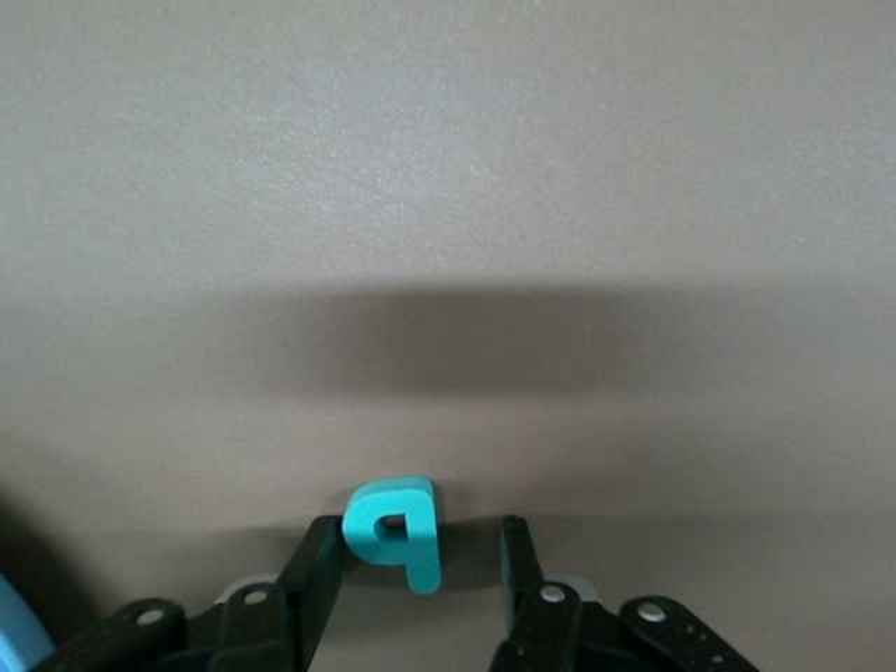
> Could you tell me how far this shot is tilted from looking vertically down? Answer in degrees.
9°
